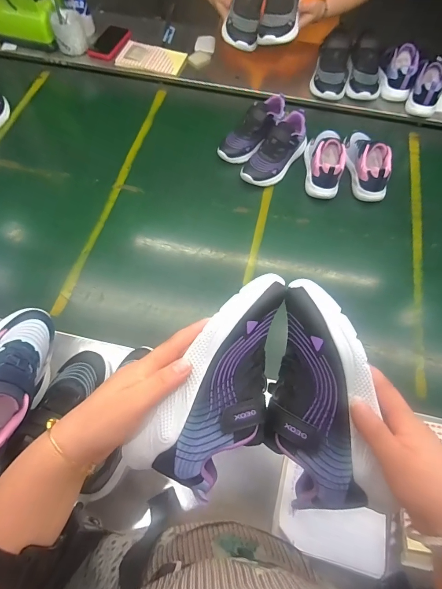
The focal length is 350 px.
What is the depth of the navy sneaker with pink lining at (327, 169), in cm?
80.6
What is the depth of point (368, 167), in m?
0.767
